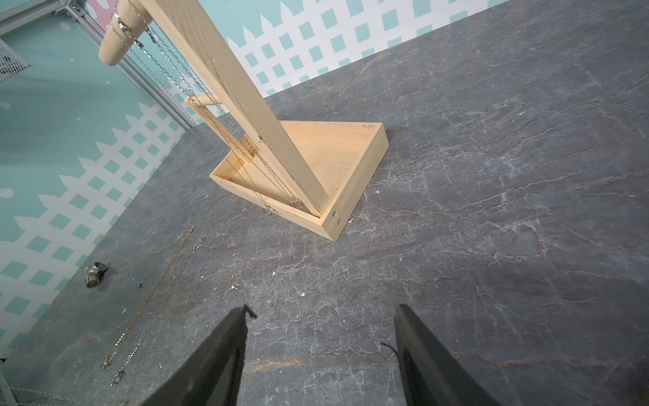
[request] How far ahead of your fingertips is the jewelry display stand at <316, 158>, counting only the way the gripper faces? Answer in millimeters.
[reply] 302
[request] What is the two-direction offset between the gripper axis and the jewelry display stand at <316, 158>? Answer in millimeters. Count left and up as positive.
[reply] [+8, -27]
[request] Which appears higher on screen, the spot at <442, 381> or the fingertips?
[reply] the fingertips
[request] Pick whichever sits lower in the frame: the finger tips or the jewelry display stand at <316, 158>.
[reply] the finger tips
